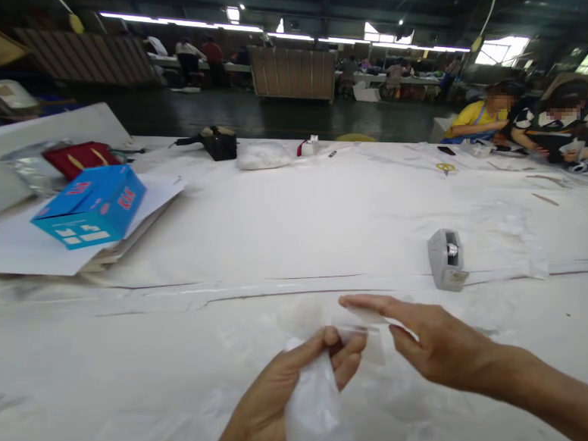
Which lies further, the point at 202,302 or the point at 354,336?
the point at 202,302

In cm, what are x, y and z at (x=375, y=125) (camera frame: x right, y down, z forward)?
(171.7, -270.2, 442.8)

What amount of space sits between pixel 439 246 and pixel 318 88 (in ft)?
18.41

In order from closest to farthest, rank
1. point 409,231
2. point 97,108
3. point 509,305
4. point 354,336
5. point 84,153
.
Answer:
point 354,336 → point 509,305 → point 409,231 → point 84,153 → point 97,108

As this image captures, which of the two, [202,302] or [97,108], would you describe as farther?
[97,108]

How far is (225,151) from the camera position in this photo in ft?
4.14

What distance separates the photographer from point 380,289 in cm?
63.2

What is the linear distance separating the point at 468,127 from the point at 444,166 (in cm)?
63.0

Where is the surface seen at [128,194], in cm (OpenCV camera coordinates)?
(-48.8, -11.7, 84.0)

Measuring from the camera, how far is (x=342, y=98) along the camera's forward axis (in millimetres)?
5254

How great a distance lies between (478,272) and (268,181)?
94.7 centimetres

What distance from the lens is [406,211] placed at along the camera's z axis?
862 mm

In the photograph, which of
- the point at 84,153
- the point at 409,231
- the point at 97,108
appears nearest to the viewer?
the point at 409,231

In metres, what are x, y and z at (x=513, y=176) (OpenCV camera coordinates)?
(1.213, -0.310, 1.028)

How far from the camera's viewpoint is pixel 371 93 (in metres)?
5.11

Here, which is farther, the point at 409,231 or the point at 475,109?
the point at 475,109

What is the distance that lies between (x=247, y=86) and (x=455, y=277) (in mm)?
8797

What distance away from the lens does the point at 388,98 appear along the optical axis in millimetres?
6010

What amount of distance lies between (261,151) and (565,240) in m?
1.33

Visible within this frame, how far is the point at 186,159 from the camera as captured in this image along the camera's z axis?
1363mm

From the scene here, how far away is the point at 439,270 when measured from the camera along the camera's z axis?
2.019 ft

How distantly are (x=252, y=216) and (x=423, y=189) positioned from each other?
0.76 meters

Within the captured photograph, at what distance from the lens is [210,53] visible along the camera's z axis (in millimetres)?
5447
